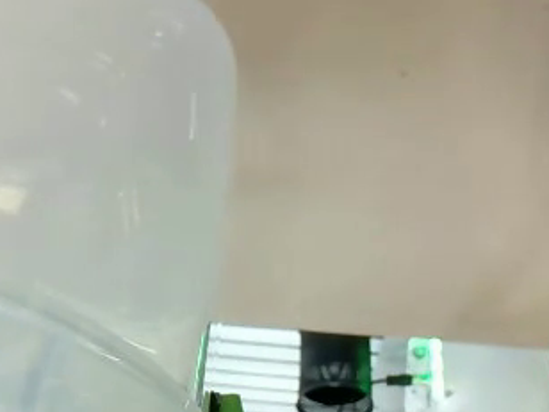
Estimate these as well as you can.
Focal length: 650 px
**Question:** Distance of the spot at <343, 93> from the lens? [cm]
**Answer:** 35.3 cm from the camera.

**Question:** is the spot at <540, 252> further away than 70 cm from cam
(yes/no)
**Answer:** no

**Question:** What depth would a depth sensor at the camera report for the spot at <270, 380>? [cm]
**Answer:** Its depth is about 77.3 cm.

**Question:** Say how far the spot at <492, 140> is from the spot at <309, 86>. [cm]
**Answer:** The distance is about 11.2 cm.

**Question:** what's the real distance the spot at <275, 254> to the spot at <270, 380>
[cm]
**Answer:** Estimated: 38.3 cm.

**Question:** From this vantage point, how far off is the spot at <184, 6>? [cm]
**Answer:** 31.9 cm from the camera.

